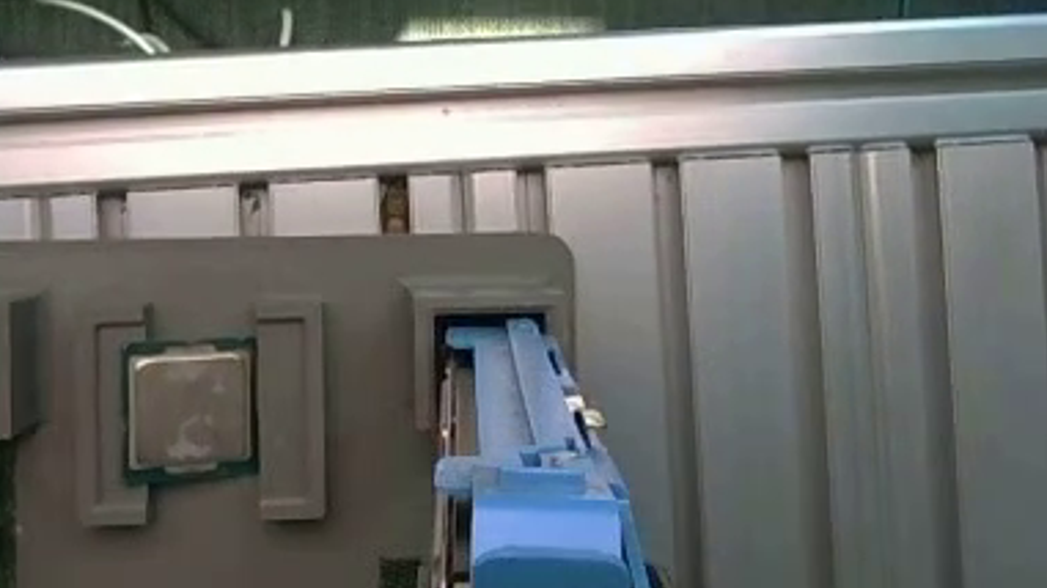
1. If a fog effect that thickens with distance were added to this image, which of the disk or the processor chip at (190, 408) would look more washed out?
the processor chip
2. If you packed items into a bag while scanning the picture left to right, would the processor chip at (190, 408) go in after the disk?
no
3. If this image had been mistakenly mirrored left-to-right, on which side of the disk would the processor chip at (190, 408) appear, right or left?
right
4. To bring the camera into contact with one of the disk or the processor chip at (190, 408), which needs less travel?
the disk
